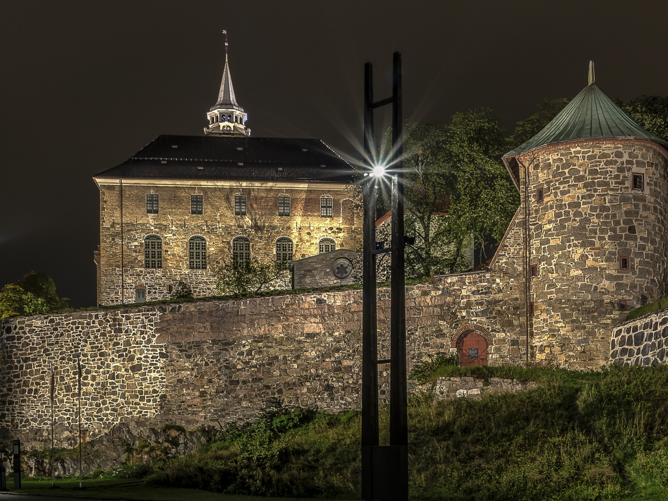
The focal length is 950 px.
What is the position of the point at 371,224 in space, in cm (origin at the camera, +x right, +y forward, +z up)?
(70, 1795, 50)

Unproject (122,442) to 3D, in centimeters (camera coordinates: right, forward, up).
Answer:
(-741, 3324, -673)

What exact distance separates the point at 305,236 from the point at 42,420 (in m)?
31.0

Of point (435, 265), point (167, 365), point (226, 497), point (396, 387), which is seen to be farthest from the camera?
point (435, 265)

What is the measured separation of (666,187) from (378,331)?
33.8 feet

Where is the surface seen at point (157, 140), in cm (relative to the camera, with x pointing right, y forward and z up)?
(-1261, 6762, 784)

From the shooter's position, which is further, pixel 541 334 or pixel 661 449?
pixel 541 334

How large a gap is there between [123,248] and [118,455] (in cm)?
2906

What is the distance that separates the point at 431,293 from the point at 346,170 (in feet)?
118

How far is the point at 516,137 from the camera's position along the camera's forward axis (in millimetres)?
41538

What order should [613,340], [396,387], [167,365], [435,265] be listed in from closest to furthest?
1. [396,387]
2. [613,340]
3. [167,365]
4. [435,265]

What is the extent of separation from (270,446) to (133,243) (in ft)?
115

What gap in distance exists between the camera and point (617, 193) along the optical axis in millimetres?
28774

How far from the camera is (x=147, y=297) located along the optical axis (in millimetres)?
60165

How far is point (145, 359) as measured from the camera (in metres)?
33.8

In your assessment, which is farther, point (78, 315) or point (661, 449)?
point (78, 315)

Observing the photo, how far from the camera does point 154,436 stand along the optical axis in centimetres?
3295

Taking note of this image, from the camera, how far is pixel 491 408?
24508mm

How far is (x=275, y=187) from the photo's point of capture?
6396cm

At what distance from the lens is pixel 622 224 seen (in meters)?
28.7

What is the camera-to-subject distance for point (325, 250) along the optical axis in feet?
206

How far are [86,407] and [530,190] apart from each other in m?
17.4
